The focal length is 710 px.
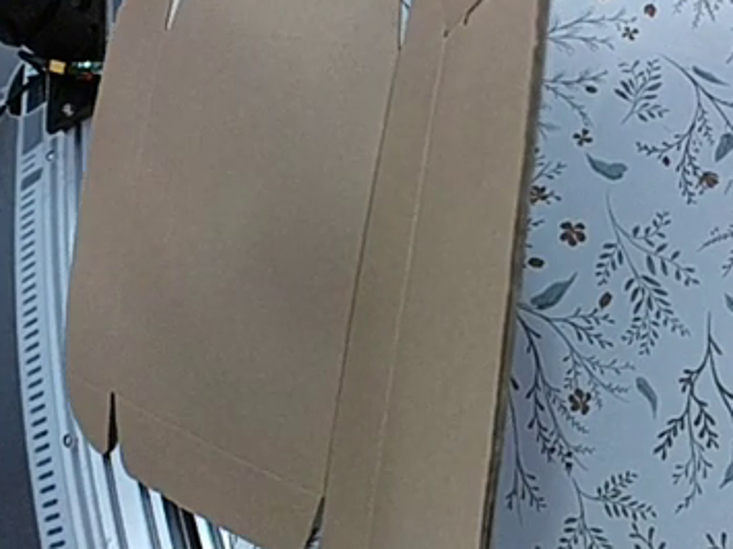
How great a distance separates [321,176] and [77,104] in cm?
36.0

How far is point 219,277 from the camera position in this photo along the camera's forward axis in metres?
0.431

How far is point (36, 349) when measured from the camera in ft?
1.818

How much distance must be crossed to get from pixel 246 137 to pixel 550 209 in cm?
19.3

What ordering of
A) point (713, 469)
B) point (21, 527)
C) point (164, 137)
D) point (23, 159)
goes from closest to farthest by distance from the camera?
point (713, 469)
point (164, 137)
point (21, 527)
point (23, 159)

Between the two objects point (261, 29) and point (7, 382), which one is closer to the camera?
point (261, 29)

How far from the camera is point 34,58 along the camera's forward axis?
0.630 m

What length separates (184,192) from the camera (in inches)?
17.34

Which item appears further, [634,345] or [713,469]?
[634,345]

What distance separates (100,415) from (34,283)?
0.159m

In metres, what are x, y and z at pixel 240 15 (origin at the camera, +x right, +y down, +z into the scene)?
(-0.082, -0.159, 0.416)

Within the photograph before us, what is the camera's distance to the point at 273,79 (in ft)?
1.323

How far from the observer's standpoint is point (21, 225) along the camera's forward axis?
0.613m

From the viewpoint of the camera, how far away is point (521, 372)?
40.4cm

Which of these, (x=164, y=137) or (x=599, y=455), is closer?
(x=599, y=455)

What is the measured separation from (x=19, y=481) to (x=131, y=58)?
342 mm

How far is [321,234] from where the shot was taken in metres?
0.390

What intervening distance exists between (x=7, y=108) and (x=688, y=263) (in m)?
0.681

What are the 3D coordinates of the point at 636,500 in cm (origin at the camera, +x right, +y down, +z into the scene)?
(14.5, 12.7, 35.4)

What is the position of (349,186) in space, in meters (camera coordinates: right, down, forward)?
(-0.009, -0.047, 0.378)

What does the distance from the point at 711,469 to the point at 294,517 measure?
24.5 cm

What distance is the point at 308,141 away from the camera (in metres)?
0.391

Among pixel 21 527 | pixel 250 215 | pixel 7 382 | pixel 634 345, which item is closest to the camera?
pixel 634 345
